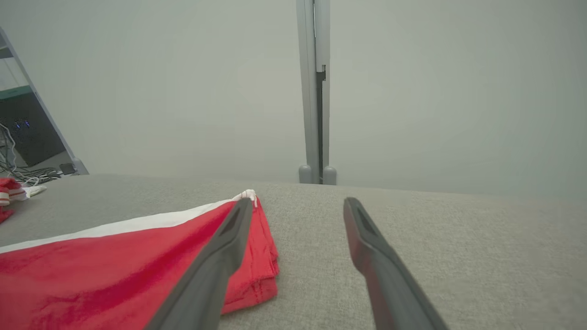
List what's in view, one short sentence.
There are two gripper fingers, red and white cloth, a grey surface, pale panels with a metal post between them, and some cables at the far left.
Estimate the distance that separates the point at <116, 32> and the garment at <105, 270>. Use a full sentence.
The estimated distance from the garment at <105, 270> to the point at <116, 32> is 719 millimeters.
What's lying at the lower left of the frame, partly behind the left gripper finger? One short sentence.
It's a piece of red fabric with a white strip along its edge.
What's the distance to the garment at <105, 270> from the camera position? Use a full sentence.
The garment at <105, 270> sits 192 millimeters from the camera.
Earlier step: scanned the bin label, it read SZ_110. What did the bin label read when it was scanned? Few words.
It read SZ_110.
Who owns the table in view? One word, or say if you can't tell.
Unknown
